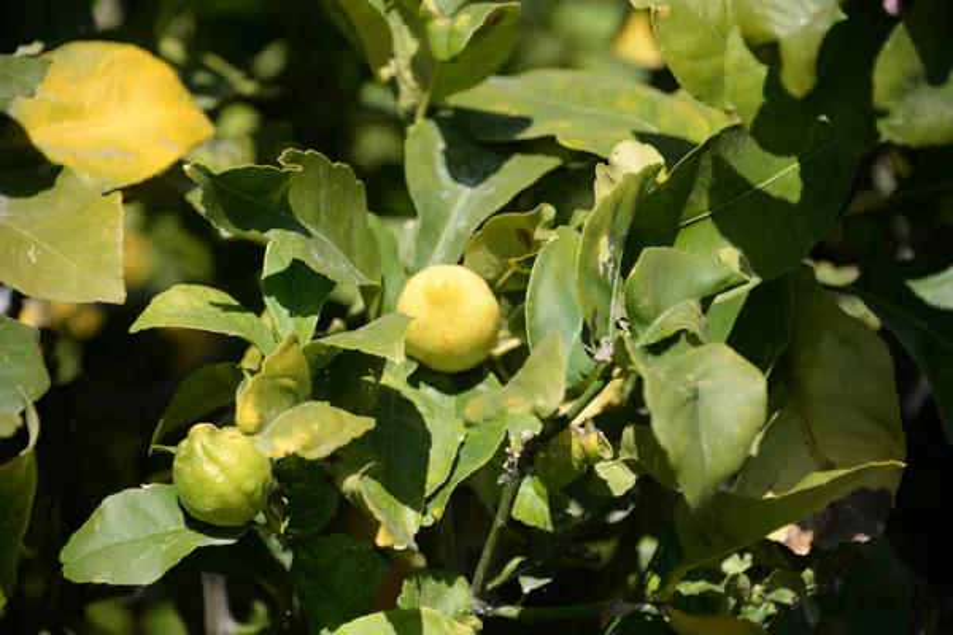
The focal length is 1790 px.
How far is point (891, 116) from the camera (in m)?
0.562
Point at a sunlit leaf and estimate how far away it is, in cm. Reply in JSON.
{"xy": [111, 113], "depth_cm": 72.1}
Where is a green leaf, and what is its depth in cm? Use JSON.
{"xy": [585, 113], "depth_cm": 73.7}
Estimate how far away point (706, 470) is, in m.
0.527
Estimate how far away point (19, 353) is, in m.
0.625
